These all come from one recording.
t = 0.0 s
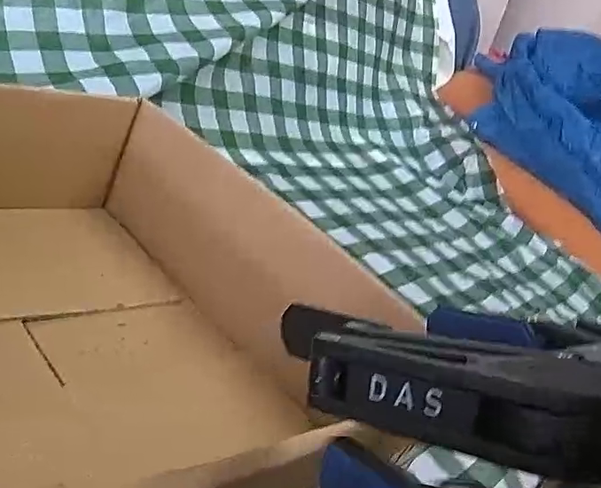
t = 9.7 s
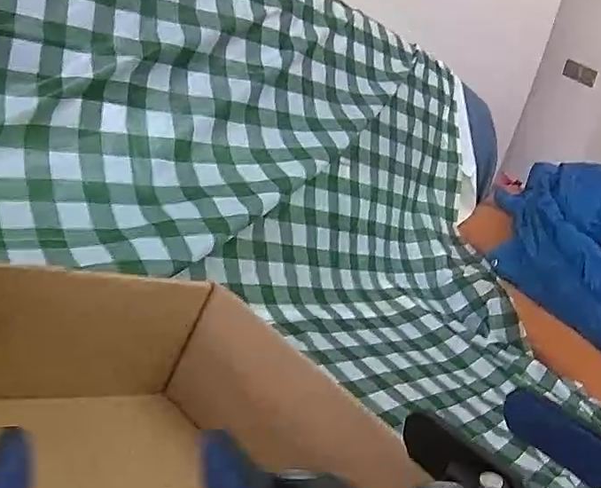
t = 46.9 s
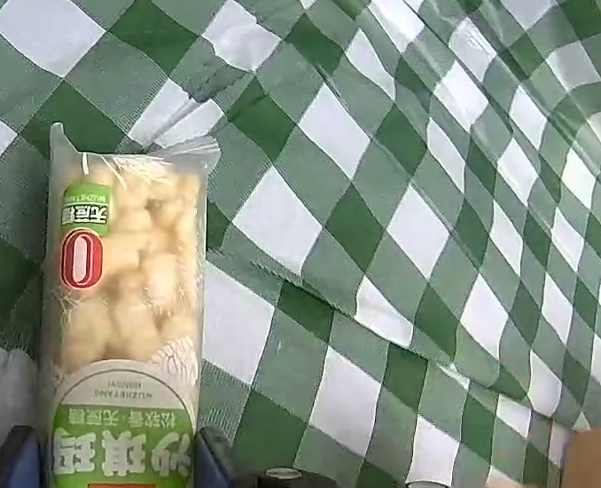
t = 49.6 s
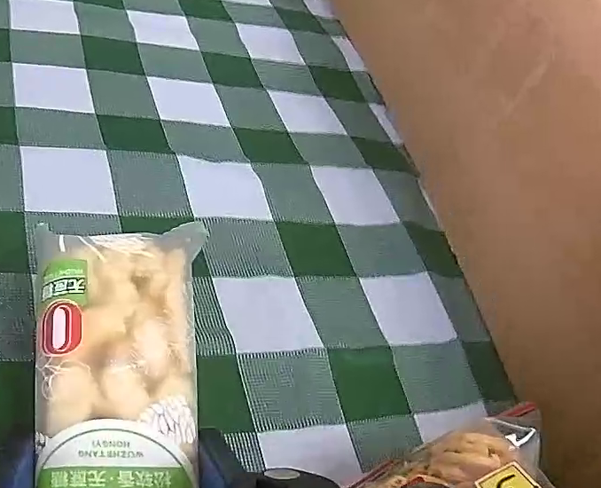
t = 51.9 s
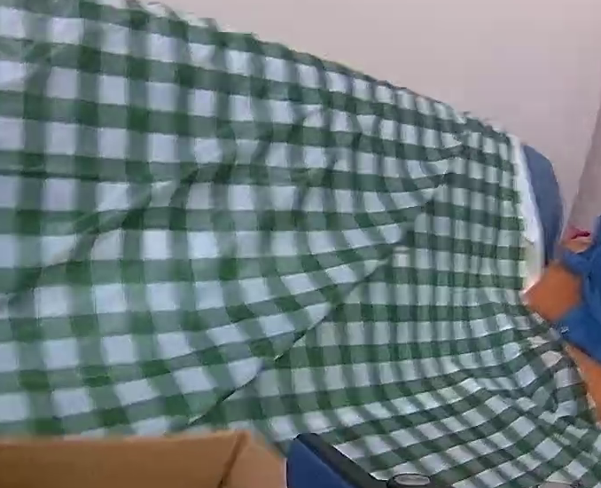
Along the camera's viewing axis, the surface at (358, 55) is 42.9 inches out.
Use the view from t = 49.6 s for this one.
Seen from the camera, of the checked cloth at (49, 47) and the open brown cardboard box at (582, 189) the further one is the checked cloth.
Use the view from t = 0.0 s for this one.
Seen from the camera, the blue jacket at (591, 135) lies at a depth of 45.5 inches.
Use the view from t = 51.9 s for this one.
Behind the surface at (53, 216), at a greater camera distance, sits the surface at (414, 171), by 16.9 inches.
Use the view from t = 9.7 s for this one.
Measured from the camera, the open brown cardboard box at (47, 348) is 16.3 inches away.
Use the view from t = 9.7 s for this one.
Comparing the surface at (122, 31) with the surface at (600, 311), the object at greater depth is the surface at (600, 311).
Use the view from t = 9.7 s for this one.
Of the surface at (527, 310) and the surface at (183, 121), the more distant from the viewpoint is the surface at (527, 310).
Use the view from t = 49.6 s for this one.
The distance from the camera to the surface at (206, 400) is 7.6 inches.
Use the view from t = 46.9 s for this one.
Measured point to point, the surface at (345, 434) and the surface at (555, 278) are 8.6 inches apart.
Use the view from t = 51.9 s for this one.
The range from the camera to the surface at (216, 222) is 30.5 inches.
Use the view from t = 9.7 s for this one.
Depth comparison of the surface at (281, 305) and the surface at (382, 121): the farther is the surface at (382, 121).
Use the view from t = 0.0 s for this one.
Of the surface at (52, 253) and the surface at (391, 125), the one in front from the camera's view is the surface at (52, 253).
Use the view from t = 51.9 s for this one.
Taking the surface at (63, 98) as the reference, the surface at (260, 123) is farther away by 7.5 inches.
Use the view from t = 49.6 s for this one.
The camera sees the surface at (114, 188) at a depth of 9.2 inches.
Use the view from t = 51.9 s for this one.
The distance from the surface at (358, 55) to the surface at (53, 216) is 25.4 inches.
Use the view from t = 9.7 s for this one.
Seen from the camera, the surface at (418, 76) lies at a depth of 49.2 inches.
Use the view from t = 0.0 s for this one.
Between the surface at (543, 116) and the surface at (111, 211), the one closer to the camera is the surface at (111, 211).
